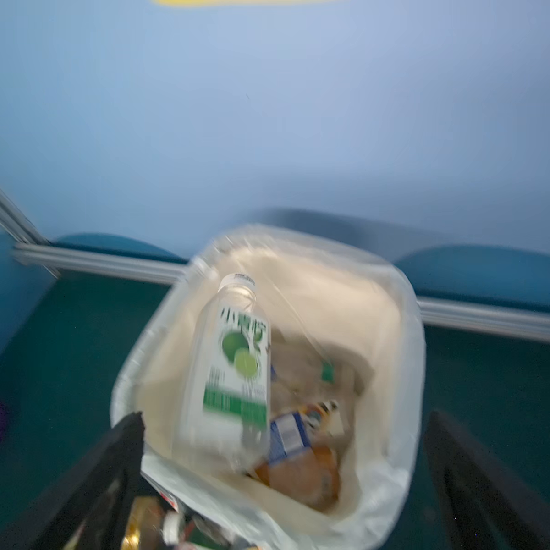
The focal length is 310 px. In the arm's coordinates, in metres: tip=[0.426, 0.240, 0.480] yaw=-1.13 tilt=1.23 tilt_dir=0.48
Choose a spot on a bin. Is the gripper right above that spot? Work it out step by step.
Bin: at (409, 380)
Spot straight below the gripper: (305, 510)
Offset right in the picture ~ 0.092 m
Offset up in the picture ~ 0.076 m
Picture right, in the arm's axes = (cos(yaw), sin(yaw)) = (cos(-1.13), sin(-1.13)) = (0.427, -0.904)
Picture up, in the arm's axes = (-sin(yaw), cos(yaw)) = (0.904, 0.427)
Move = offset right * picture right + offset up * picture up = 0.092 * (0.427, -0.904) + 0.076 * (0.904, 0.427) = (0.108, -0.051) m
Goal = tip + move = (0.426, 0.240) + (0.108, -0.051) = (0.534, 0.189) m
Distance to move = sqrt(0.108**2 + (-0.051)**2) = 0.119 m
Lined up (within 0.02 m)? 0.119 >= 0.02, so no
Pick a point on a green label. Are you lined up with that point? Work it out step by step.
Green label: at (232, 371)
Spot straight below the gripper: (305, 510)
Offset right in the picture ~ -0.066 m
Offset up in the picture ~ 0.106 m
Picture right, in the arm's axes = (cos(yaw), sin(yaw)) = (cos(-1.13), sin(-1.13)) = (0.427, -0.904)
Picture up, in the arm's axes = (-sin(yaw), cos(yaw)) = (0.904, 0.427)
Move = offset right * picture right + offset up * picture up = -0.066 * (0.427, -0.904) + 0.106 * (0.904, 0.427) = (0.068, 0.105) m
Goal = tip + move = (0.426, 0.240) + (0.068, 0.105) = (0.494, 0.345) m
Distance to move = sqrt(0.068**2 + 0.105**2) = 0.125 m
Lined up (within 0.02 m)? 0.125 >= 0.02, so no
